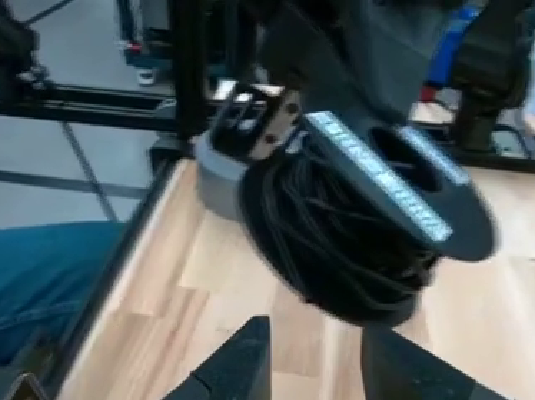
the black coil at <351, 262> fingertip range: 20 millimetres
